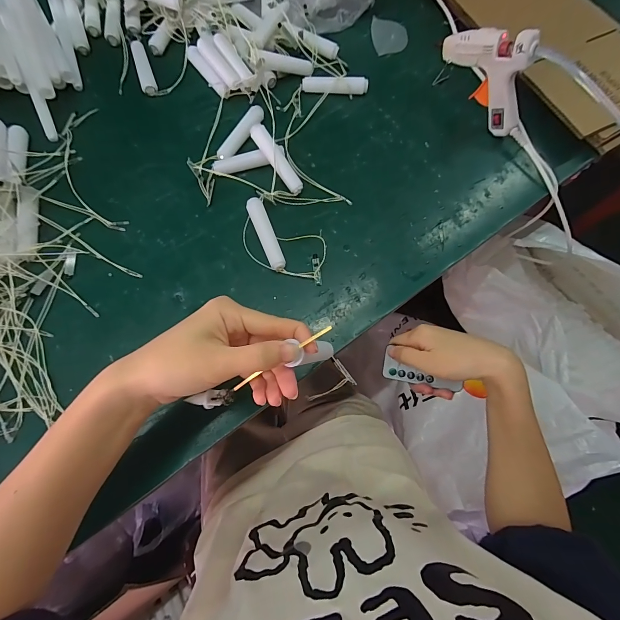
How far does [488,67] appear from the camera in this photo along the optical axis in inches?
16.17

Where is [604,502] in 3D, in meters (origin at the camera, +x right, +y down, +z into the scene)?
(1.410, 0.921, 1.574)

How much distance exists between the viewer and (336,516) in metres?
0.348

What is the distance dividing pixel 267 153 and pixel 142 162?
163 millimetres

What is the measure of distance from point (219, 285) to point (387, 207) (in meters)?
0.228

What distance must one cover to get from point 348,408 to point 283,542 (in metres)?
0.264

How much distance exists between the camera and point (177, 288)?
1.210 feet

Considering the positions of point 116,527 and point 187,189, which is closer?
point 187,189

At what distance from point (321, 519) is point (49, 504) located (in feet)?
0.834

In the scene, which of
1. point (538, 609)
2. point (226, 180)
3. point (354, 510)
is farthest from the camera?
point (226, 180)

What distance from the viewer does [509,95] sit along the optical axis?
416mm

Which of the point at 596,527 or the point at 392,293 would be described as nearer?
the point at 392,293

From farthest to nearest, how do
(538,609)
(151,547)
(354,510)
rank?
(151,547), (354,510), (538,609)

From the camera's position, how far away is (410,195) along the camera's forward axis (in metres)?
0.422

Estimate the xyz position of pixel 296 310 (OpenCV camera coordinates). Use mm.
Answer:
(-15, 1, 365)

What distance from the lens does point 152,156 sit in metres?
0.421

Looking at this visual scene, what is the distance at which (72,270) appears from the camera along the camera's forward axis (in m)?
0.370

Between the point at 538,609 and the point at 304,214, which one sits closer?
the point at 538,609

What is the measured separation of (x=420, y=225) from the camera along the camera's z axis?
411 mm

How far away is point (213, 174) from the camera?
40.4 centimetres

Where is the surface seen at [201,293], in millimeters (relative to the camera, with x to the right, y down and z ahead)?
(-122, -18, 369)

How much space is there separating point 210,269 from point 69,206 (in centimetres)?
18.7

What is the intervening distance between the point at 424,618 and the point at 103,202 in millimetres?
491
